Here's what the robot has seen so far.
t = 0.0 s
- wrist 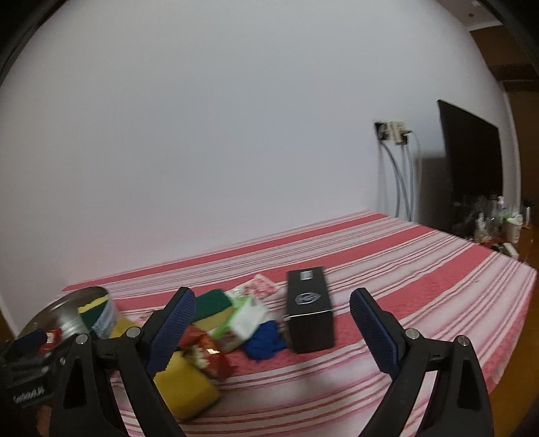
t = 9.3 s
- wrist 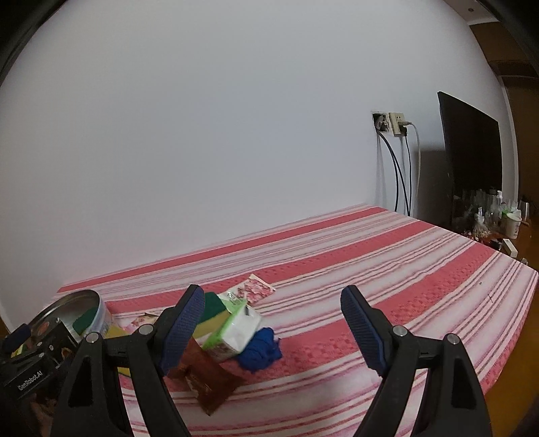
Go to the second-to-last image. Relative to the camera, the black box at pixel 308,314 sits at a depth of 6.5 inches.
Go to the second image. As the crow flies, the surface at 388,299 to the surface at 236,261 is 11.6 inches.
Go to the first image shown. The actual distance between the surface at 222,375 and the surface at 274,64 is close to 27.1 inches.
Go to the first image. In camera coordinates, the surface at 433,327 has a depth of 6.0 inches.
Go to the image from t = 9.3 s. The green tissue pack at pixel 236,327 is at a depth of 6.3 inches.
